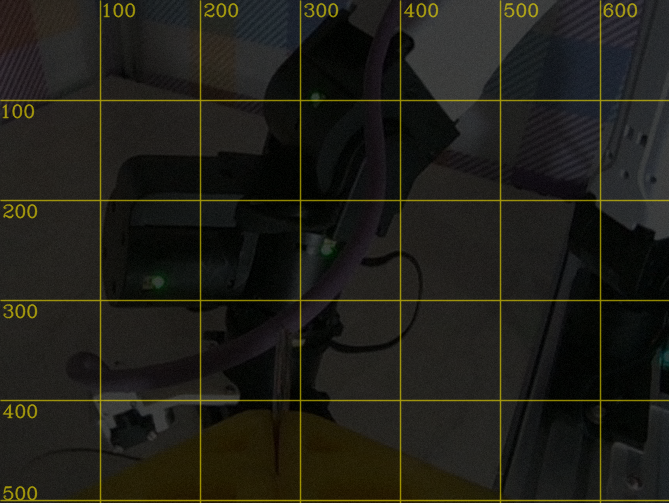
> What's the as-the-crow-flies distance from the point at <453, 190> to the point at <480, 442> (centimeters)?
about 35.6 cm
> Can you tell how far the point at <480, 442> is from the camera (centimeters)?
about 46.0 cm
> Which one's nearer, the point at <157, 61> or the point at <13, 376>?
the point at <13, 376>
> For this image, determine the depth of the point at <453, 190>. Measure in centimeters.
about 74.6 cm
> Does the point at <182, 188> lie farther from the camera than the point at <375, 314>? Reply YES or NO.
NO
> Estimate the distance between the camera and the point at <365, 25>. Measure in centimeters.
about 26.5 cm
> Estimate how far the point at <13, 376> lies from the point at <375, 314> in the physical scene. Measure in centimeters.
about 30.3 cm
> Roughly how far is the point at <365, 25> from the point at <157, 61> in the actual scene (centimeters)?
about 82.7 cm
